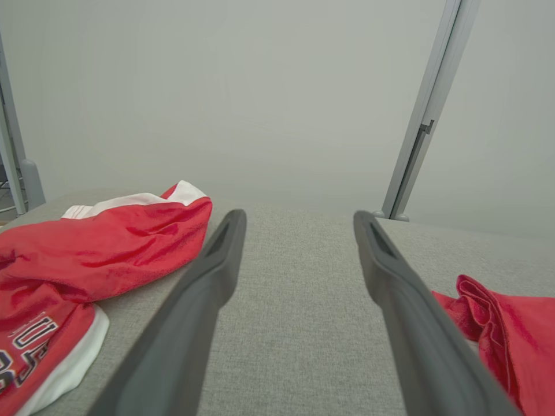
<question>The spot at pixel [103, 176] and the spot at pixel [357, 82]: distance?
A) 0.51m
B) 0.72m
C) 0.36m</question>
<answer>B)</answer>
<question>camera distance: the spot at pixel [551, 93] less than the spot at pixel [103, 176]?
A) Yes
B) No</question>
<answer>A)</answer>
<question>The spot at pixel [517, 340] and the spot at pixel [467, 97]: which one is nearer to the camera?
A) the spot at pixel [517, 340]
B) the spot at pixel [467, 97]</question>
<answer>A)</answer>
<question>Please report the distance between the lens and the spot at pixel [446, 37].
A) 1.07m
B) 0.57m</question>
<answer>B)</answer>
<question>How much distance separates the camera from the spot at pixel [328, 62]?
A) 0.94m
B) 0.62m</question>
<answer>B)</answer>
